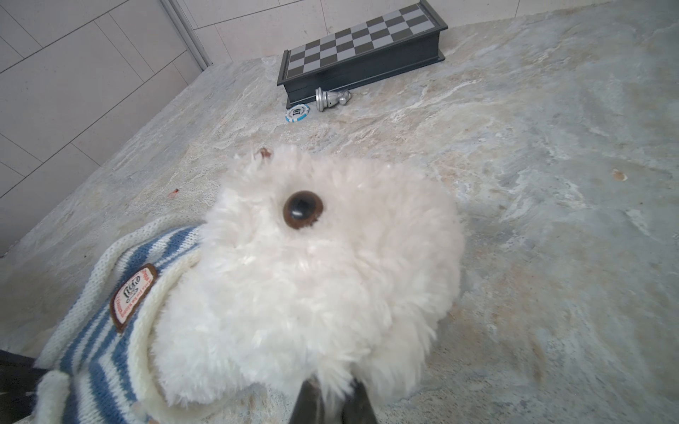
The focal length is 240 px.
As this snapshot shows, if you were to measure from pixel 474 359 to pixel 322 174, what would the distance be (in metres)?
0.149

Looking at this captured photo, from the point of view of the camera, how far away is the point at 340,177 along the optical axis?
0.103m

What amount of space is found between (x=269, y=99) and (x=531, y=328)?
0.470 m

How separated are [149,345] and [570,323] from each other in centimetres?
24.9

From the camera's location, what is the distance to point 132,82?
57.6 cm

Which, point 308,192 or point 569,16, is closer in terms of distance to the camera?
point 308,192

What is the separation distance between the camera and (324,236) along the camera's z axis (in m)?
0.088

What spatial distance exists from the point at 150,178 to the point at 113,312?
1.049 feet

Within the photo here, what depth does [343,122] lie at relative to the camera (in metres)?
0.336

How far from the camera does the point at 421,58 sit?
0.351 metres

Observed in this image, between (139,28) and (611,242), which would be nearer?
(611,242)

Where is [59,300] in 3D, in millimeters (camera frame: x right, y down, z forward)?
(-342, 85, 304)

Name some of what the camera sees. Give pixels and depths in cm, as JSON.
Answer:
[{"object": "teddy bear", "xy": [311, 286], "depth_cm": 8.2}, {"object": "chessboard", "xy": [360, 36], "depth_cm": 38.4}, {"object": "glossy eye", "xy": [302, 210], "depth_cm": 9.3}]

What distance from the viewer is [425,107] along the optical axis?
0.302 metres

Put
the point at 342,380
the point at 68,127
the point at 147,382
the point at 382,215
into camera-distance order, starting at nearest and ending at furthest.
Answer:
the point at 342,380
the point at 382,215
the point at 147,382
the point at 68,127

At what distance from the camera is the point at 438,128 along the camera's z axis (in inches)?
10.90

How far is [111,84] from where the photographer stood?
54.7 centimetres

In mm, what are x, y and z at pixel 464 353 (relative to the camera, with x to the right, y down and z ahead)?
(90, 77, 157)
